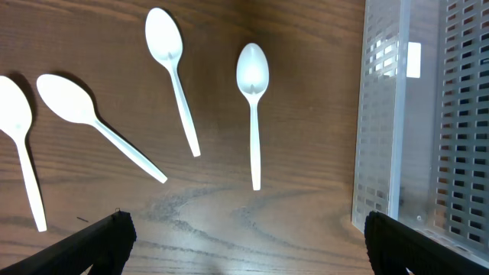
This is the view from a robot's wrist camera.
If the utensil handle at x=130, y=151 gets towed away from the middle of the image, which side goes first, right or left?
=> Left.
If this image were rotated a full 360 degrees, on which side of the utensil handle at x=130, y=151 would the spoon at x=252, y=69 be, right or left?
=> Right.
